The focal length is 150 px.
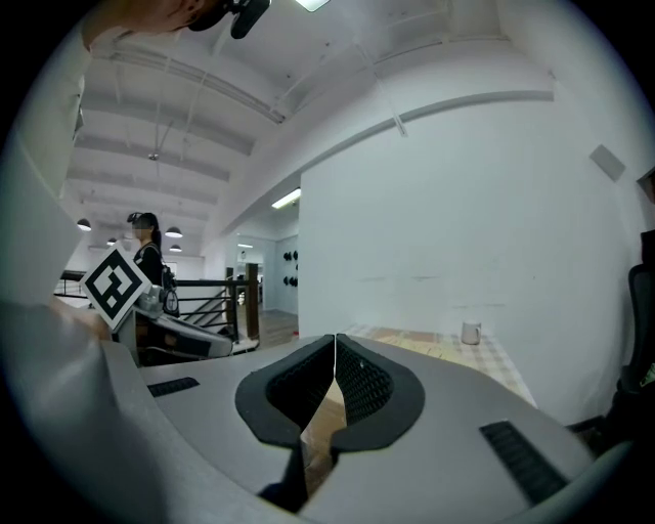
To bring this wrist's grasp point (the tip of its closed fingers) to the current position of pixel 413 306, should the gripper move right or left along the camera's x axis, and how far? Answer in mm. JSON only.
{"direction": "right", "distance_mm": 421}

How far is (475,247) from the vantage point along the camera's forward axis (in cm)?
57.1

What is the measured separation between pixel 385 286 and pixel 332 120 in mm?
1561

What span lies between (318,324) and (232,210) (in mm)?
2915

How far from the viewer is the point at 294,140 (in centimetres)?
154.8

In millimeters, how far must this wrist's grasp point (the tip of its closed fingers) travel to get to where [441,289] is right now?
769

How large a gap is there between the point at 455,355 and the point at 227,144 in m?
4.03

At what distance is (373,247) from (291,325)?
2.98 m

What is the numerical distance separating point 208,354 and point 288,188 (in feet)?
6.31

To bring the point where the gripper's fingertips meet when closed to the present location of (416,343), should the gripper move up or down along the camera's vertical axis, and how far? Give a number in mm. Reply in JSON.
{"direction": "down", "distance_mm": 311}

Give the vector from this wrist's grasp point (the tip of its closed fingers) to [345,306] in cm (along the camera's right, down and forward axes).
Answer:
(8.2, 25.7, 88.5)

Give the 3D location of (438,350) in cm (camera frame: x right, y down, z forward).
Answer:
(39.8, 34.8, 47.3)

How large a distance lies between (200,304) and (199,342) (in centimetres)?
342.1

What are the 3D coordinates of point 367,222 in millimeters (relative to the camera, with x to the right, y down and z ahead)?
(212, -231, 941)

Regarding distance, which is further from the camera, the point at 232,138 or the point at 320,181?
the point at 232,138

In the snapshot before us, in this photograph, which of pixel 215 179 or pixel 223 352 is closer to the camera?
pixel 223 352

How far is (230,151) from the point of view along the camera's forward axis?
253.7cm

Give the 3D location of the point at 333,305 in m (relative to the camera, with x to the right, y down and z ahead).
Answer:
(-0.006, 0.322, 1.054)

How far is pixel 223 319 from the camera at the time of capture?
271.6 centimetres

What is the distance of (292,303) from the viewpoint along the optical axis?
437.1 cm

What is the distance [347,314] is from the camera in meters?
0.97

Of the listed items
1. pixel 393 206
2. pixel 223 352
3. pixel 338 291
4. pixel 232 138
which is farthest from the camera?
pixel 232 138

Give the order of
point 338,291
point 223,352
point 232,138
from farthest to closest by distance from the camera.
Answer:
point 232,138
point 338,291
point 223,352

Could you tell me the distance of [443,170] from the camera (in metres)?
0.67

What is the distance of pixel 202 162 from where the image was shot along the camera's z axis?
2.63m

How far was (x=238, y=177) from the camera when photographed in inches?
111.27
